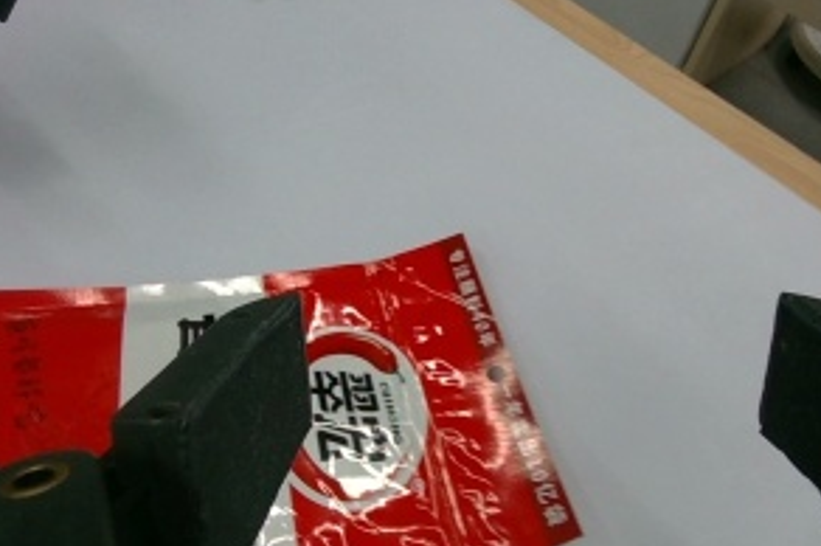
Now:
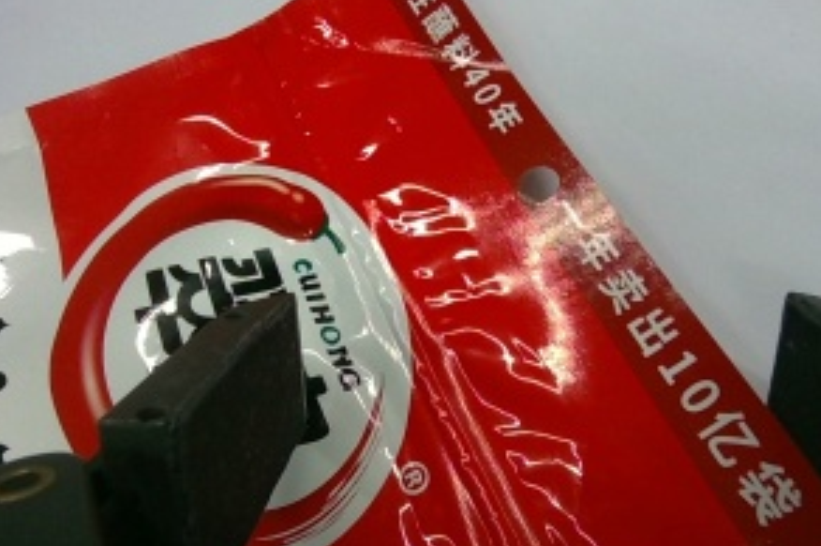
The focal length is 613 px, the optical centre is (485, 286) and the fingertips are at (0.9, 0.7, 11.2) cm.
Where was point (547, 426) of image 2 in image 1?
[478, 476]
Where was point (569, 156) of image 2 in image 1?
[511, 363]
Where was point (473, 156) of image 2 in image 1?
[469, 353]
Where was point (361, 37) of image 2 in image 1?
[429, 283]
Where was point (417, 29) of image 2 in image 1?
[456, 287]
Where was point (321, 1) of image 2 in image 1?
[413, 259]
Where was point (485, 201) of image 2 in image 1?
[471, 375]
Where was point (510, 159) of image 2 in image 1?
[485, 359]
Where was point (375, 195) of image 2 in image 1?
[422, 360]
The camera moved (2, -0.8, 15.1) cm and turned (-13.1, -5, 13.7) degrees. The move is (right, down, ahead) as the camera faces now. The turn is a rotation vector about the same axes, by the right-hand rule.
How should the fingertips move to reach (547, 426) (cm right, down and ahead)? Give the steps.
Same point in image 1: (478, 476)
Lens distortion: small
Without the rotation = (478, 476) rotated by (13.1, 5, -13.7) degrees = (558, 322)
Parallax in y = 322 - 426 = -104 px
Pixels from centre = 322 - 286 = 36 px
Depth = (focal length · move down - pixels from centre · move ahead) / parallax = (613 · (-0.8) - 36 · 15.1) / (-104) = (-490.4 - 543.6) / (-104) = -1034 / (-104) = 9.9 cm
Right of the camera = (x - centre x) · depth / focal length = (547 - 485) · 9.9 / 613 = 1.0 cm
Down from the camera = (y - centre y) · depth / focal length = (426 - 286) · 9.9 / 613 = 2.3 cm
From the fingertips = (right, down, depth) - fingertips = (1.0, 2.3, 9.9) - (0.9, 0.7, 11.2) = (0.1, 1.6, -1.3) cm
Between the fingers? maybe
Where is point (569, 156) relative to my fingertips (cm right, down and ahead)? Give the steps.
Same point in image 1: (511, 363)
Lens distortion: small
Without the rotation = (511, 363) rotated by (13.1, 5, -13.7) degrees = (565, 209)
Parallax in y = 209 - 156 = 53 px
Pixels from centre = 209 - 286 = -77 px
Depth = (focal length · move down - pixels from centre · move ahead) / parallax = (613 · (-0.8) - (-77) · 15.1) / 53 = (-490.4 - (-1162.7)) / 53 = 672.3 / 53 = 12.7 cm
Right of the camera = (x - centre x) · depth / focal length = (569 - 485) · 12.7 / 613 = 1.7 cm
Down from the camera = (y - centre y) · depth / focal length = (156 - 286) · 12.7 / 613 = -2.7 cm
From the fingertips = (right, down, depth) - fingertips = (1.7, -2.7, 12.7) - (0.9, 0.7, 11.2) = (0.8, -3.4, 1.5) cm
Between the fingers? no
